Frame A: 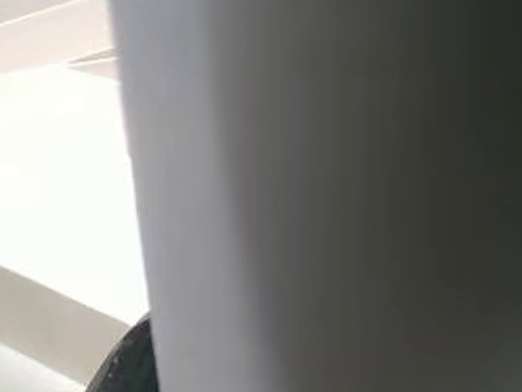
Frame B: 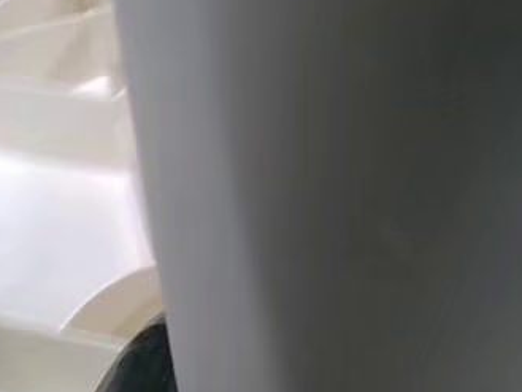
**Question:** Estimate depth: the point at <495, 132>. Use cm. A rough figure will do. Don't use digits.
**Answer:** Five centimetres

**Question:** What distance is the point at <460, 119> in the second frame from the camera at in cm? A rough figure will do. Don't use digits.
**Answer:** Five centimetres

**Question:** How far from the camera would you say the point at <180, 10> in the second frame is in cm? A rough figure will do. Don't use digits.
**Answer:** Six centimetres

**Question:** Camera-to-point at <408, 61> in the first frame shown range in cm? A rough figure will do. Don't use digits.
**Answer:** Five centimetres

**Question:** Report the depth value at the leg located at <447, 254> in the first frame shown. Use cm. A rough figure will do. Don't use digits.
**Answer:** Five centimetres

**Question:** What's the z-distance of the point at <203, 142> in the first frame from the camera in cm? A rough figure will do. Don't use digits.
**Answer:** Six centimetres

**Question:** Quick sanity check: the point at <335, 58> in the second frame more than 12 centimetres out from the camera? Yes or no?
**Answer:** No

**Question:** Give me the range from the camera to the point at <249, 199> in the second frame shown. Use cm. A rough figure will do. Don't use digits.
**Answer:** Six centimetres

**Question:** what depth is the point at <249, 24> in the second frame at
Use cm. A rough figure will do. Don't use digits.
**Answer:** Five centimetres

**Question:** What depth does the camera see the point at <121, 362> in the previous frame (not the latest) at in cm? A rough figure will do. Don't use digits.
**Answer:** Seven centimetres

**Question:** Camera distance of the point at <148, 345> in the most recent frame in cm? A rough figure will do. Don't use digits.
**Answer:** Seven centimetres

